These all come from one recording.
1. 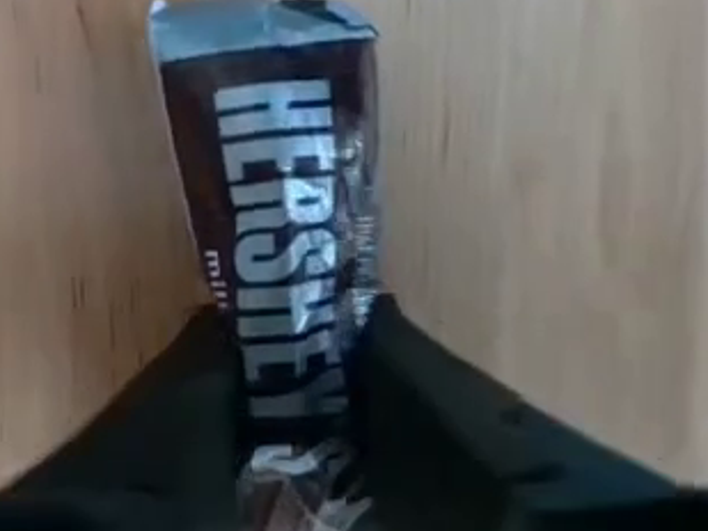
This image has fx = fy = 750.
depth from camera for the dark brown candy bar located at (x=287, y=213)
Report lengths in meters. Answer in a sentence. The dark brown candy bar located at (x=287, y=213) has a depth from the camera of 0.077 m.
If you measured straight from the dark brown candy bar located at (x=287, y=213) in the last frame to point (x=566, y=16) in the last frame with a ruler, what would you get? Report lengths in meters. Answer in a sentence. The dark brown candy bar located at (x=287, y=213) in the last frame and point (x=566, y=16) in the last frame are 0.038 m apart.
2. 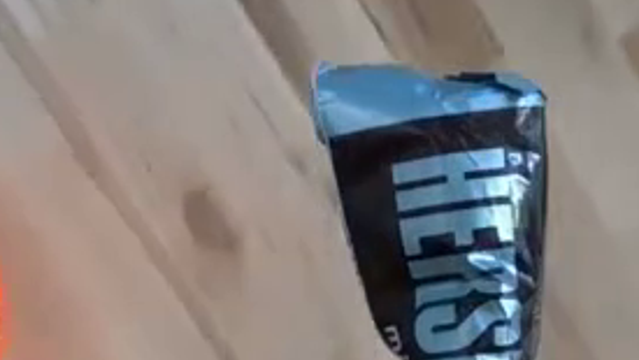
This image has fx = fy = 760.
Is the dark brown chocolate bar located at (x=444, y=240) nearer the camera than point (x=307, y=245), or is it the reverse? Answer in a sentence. Of the dark brown chocolate bar located at (x=444, y=240) and point (x=307, y=245), nearest the camera position is the dark brown chocolate bar located at (x=444, y=240).
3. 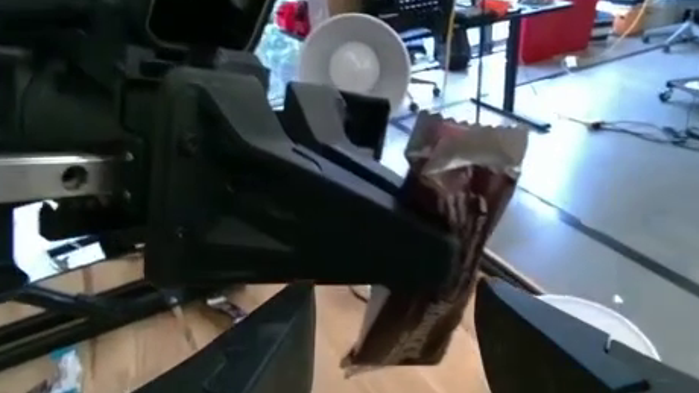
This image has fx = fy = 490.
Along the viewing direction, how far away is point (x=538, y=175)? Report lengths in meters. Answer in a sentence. From where the picture was taken, point (x=538, y=175) is about 2.758 m away.
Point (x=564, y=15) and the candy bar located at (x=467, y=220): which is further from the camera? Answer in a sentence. Of point (x=564, y=15) and the candy bar located at (x=467, y=220), the more distant from the viewpoint is point (x=564, y=15).
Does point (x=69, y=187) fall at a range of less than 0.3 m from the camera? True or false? true
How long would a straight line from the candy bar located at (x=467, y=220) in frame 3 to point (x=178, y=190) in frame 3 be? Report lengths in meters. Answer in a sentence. The actual distance between the candy bar located at (x=467, y=220) in frame 3 and point (x=178, y=190) in frame 3 is close to 0.071 m.
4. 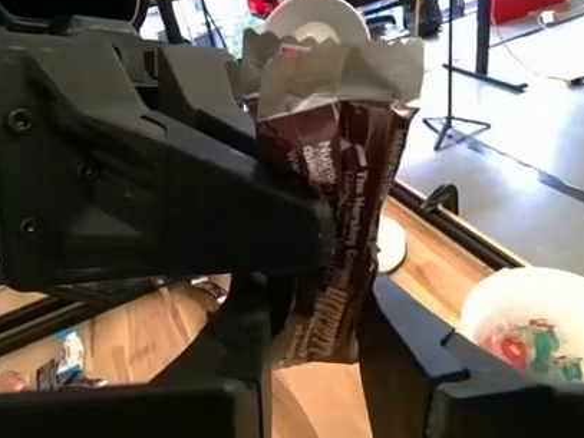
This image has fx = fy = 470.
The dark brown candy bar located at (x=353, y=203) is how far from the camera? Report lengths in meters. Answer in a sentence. The z-distance from the camera to the dark brown candy bar located at (x=353, y=203) is 0.086 m.
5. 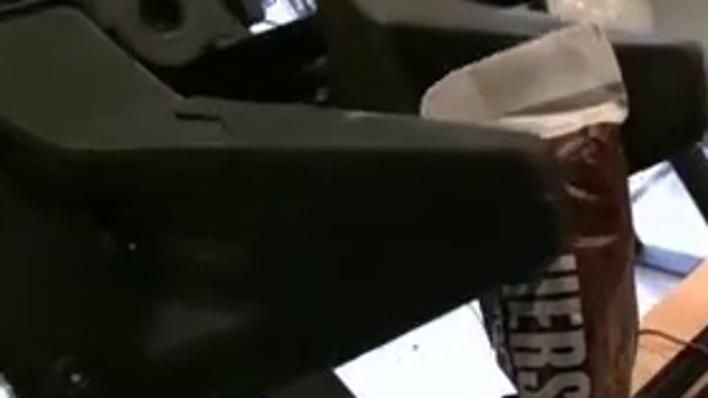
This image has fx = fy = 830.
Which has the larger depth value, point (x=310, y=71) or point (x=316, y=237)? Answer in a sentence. Of point (x=310, y=71) and point (x=316, y=237), the one sitting further away is point (x=310, y=71).
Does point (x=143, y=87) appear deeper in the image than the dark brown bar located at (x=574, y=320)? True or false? true
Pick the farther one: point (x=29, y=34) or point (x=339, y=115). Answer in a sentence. Depth comparison of point (x=29, y=34) and point (x=339, y=115): the farther is point (x=29, y=34).
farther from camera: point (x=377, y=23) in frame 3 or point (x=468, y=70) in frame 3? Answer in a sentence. Comparing point (x=468, y=70) in frame 3 and point (x=377, y=23) in frame 3, the more distant object is point (x=468, y=70) in frame 3.
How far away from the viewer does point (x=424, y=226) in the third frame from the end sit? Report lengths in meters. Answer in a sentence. The camera sees point (x=424, y=226) in the third frame from the end at a depth of 0.117 m.
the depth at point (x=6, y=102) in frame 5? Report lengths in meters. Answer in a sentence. The depth of point (x=6, y=102) in frame 5 is 0.108 m.
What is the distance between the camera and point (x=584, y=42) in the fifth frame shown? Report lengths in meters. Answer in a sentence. The camera depth at point (x=584, y=42) in the fifth frame shown is 0.092 m.
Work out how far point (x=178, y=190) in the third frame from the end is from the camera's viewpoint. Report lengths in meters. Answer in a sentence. The picture puts point (x=178, y=190) in the third frame from the end at a depth of 0.123 m.
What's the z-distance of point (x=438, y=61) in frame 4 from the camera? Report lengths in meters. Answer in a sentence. The distance between the lens and point (x=438, y=61) in frame 4 is 3.584 m.
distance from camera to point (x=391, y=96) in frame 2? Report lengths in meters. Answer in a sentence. Point (x=391, y=96) in frame 2 sits 0.091 m from the camera.
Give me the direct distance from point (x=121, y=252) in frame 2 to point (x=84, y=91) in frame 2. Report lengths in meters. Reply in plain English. Straight-line distance, point (x=121, y=252) in frame 2 to point (x=84, y=91) in frame 2: 0.072 m.
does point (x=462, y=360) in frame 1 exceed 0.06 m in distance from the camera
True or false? true
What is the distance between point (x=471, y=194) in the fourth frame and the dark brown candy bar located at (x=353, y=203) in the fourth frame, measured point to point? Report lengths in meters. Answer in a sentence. The segment joining point (x=471, y=194) in the fourth frame and the dark brown candy bar located at (x=353, y=203) in the fourth frame has a length of 2.348 m.
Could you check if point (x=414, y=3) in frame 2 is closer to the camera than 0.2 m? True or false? false
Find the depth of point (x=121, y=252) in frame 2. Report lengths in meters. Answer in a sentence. The picture puts point (x=121, y=252) in frame 2 at a depth of 0.351 m.
